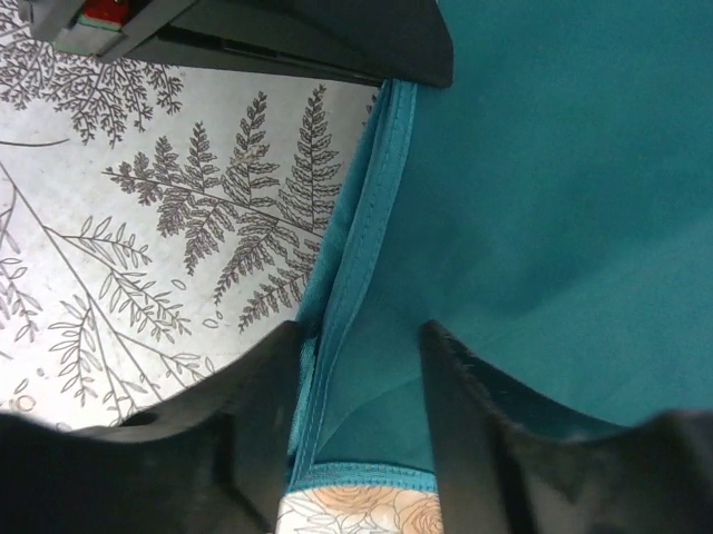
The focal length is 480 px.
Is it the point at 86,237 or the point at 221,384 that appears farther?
the point at 86,237

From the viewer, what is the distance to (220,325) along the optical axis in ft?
0.540

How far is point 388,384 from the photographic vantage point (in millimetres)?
174

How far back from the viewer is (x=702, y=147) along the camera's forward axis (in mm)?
157

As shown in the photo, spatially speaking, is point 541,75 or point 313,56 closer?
point 313,56

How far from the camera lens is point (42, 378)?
6.56 inches

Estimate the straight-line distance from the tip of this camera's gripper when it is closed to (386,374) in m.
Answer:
0.032

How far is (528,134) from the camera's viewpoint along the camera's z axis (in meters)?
0.153

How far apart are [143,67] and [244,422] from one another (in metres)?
0.111

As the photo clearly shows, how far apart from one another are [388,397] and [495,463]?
112 mm

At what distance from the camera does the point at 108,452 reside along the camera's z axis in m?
0.043

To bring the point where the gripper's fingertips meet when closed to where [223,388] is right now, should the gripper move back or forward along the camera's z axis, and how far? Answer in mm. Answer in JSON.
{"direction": "back", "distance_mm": 58}

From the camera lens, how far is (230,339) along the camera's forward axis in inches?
6.55

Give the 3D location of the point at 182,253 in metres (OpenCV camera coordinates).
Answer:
(-0.057, -0.004, 0.157)

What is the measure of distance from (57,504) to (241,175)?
4.81 inches

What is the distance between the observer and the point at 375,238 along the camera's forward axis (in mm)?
153

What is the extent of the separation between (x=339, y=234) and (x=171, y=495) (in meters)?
0.105

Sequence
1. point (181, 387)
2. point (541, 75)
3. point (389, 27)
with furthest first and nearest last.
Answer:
point (181, 387) > point (541, 75) > point (389, 27)

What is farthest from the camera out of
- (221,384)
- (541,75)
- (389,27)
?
(541,75)

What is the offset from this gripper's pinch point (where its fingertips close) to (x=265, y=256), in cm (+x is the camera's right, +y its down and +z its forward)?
(-3.1, -2.3, 1.0)

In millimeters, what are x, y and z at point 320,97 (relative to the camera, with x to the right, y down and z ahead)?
(-11, -51, 146)

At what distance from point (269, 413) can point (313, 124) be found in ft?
0.288

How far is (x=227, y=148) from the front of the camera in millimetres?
148

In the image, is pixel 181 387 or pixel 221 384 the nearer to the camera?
pixel 221 384

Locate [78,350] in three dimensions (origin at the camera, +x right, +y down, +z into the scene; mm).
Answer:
(-95, 29, 164)

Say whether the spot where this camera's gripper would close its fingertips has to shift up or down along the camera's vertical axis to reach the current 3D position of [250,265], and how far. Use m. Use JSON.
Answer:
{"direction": "up", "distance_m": 0.021}

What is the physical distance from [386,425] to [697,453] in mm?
155
